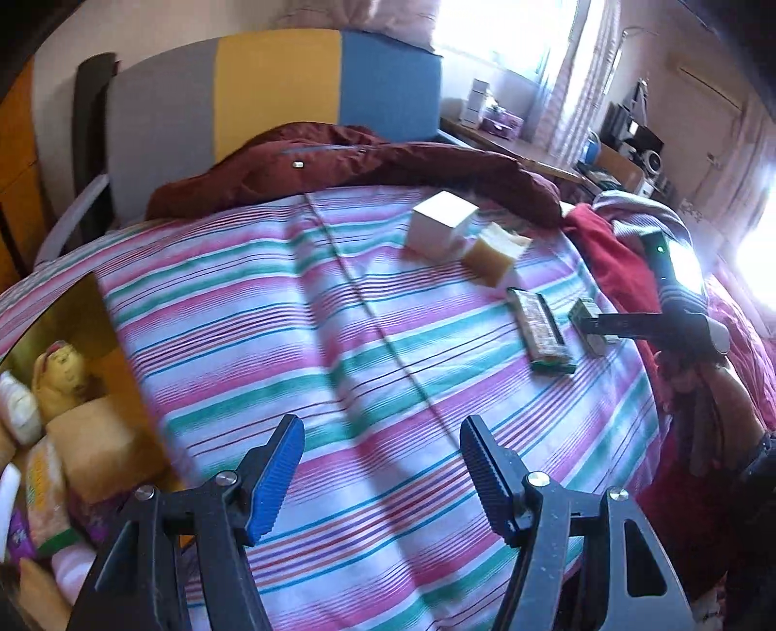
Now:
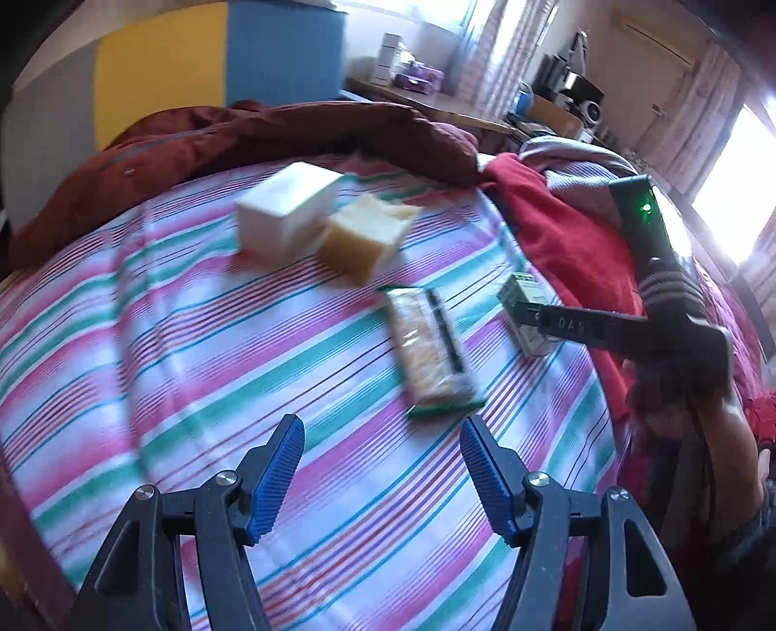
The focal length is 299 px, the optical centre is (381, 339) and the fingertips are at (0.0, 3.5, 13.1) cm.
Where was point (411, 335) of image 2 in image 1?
[532, 318]
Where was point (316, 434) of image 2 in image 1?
[478, 368]
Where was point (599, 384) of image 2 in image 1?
[646, 376]
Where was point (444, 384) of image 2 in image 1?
[554, 349]
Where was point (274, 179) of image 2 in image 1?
[433, 200]
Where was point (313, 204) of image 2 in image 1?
[463, 224]
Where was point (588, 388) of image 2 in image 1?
[640, 378]
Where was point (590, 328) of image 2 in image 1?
[633, 327]
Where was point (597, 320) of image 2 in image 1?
[638, 322]
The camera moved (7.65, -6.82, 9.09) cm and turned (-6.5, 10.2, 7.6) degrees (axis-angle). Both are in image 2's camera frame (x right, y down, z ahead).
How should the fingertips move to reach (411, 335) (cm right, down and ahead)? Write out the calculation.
Match in image 1: (532, 318)
Lens distortion: too large to triangulate
Depth by eye ≈ 20.5 cm
Right of the camera = (x − centre x) × depth / focal length = (411 − 381) × 20.5 / 299 = 2.1 cm
Down from the camera = (y − centre y) × depth / focal length = (335 − 339) × 20.5 / 299 = -0.3 cm
Offset = (right, down, depth) − fingertips = (2.1, -0.3, 20.5) − (0.0, 3.5, 13.1) = (2.1, -3.8, 7.4) cm
Between the fingers? no
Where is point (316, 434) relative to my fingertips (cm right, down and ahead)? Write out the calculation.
Match in image 1: (478, 368)
Lens distortion: small
With the camera's turn undone = (478, 368) rotated by (6.5, -10.2, -7.6) degrees = (422, 324)
Parallax in y = 324 − 434 = -110 px
Pixels from centre = 324 − 339 = -15 px
Depth = (focal length × move down − pixels from centre × move ahead) / parallax = (299 × (-6.82) − (-15) × 9.09) / (-110) = (-2039.18 − (-136.35)) / (-110) = -1902.83 / (-110) = 17.3 cm
Right of the camera ≈ -3.9 cm
Down from the camera ≈ 5.8 cm
Offset = (right, down, depth) − fingertips = (-3.9, 5.8, 17.3) − (0.0, 3.5, 13.1) = (-3.9, 2.3, 4.2) cm
Between the fingers? no
